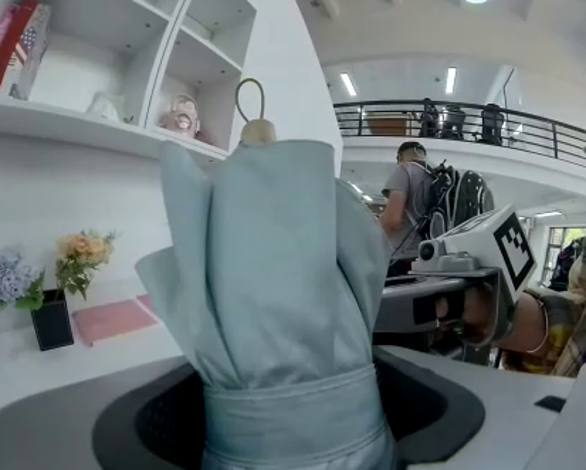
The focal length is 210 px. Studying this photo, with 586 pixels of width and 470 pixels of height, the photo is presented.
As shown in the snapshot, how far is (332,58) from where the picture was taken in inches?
169.11

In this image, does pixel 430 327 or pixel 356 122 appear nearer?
pixel 430 327

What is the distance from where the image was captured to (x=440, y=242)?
18.3cm

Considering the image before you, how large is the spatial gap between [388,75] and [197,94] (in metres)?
5.818

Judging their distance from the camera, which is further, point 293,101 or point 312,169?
point 293,101

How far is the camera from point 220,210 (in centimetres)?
8.1

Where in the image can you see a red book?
(10, 46)

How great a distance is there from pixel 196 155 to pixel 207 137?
13.6 centimetres

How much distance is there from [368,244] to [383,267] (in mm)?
14

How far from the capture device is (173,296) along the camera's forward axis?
7.7 centimetres

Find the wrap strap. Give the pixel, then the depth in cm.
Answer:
(291, 423), 6.4 cm

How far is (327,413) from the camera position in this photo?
0.067 metres

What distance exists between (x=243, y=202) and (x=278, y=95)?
136.3cm

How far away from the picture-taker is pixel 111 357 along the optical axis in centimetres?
34.3

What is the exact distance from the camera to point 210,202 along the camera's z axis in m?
0.084

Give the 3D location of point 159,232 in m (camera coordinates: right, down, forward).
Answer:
(-0.479, -0.015, 0.698)

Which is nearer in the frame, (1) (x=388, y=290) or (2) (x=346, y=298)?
(2) (x=346, y=298)

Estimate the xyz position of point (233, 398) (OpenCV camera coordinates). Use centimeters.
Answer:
(-2.3, 6.2, 6.7)

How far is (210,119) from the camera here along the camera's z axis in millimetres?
662
